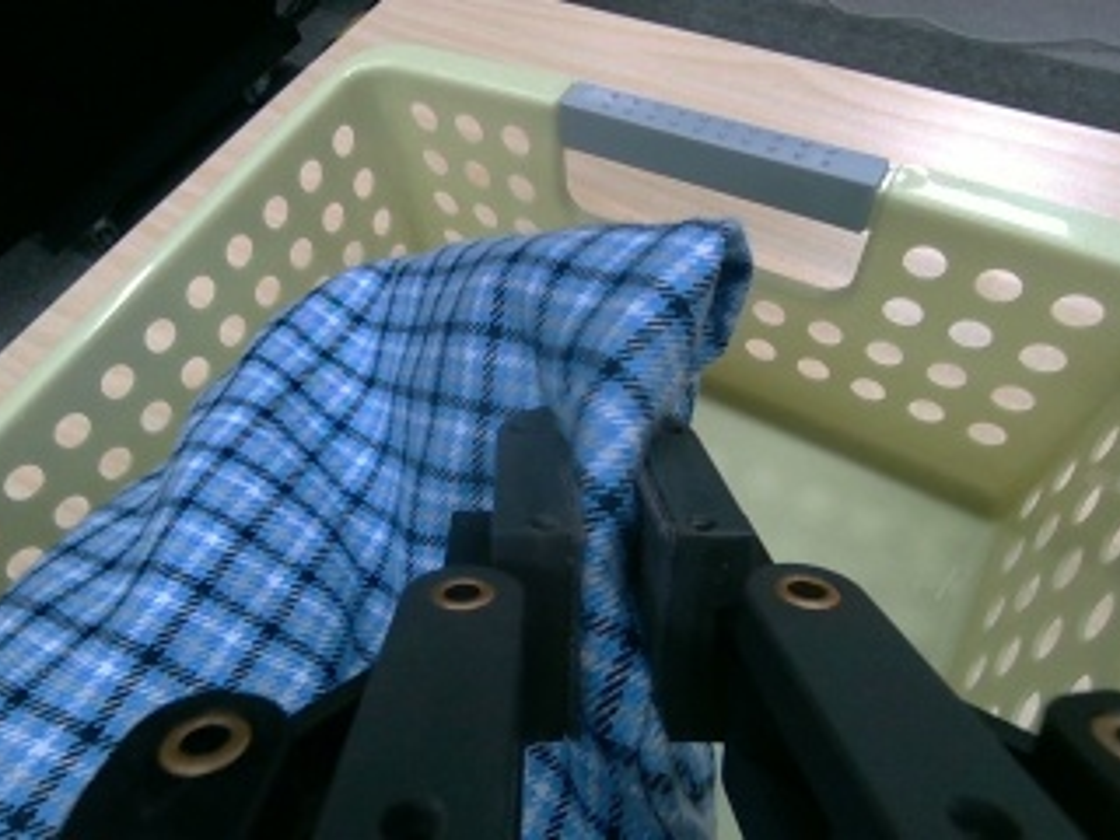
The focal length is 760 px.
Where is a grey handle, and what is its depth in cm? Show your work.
Pixel: (813, 180)
Endpoints: (561, 115), (873, 196)
Apparent size = √((873 - 561)² + (196 - 115)²) = 322 px
Real size ≈ 7.6 cm
Depth = focal length × real size / apparent size = 760 × 7.6 / 322 = 17.9 cm
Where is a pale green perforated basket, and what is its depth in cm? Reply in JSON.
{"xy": [967, 411], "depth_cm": 18.7}
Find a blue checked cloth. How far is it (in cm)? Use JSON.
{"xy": [222, 586], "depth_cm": 9.7}
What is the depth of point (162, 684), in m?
0.09
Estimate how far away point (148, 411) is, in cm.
19.1
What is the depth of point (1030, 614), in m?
0.15
